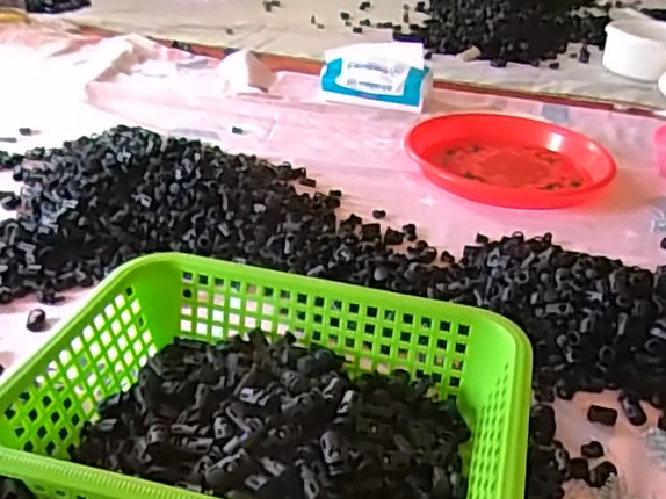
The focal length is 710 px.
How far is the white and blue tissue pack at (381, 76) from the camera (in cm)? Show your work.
Edge pixels: (322, 65), (430, 79)
Real size: about 16.5 cm
Size in the image = sqrt((430 - 322)^2 + (79 - 65)^2) = 109 px
Distance from the camera = focal length * real size / size in the image = 710 * 16.5 / 109 = 107.5 cm
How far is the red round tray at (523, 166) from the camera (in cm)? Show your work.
Edge pixels: (404, 146), (615, 177)
Real size: about 26.7 cm
Size in the image = sqrt((615 - 404)^2 + (177 - 146)^2) = 213 px
Distance from the camera = focal length * real size / size in the image = 710 * 26.7 / 213 = 89.0 cm
